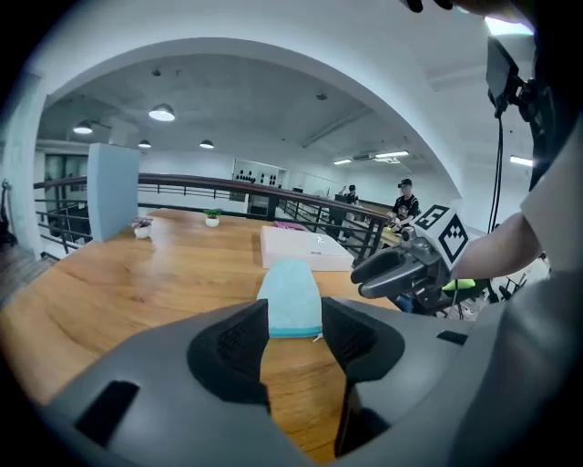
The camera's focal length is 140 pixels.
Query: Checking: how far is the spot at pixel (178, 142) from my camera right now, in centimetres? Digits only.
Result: 416
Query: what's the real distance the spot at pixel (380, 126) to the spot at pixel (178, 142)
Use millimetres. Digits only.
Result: 7328
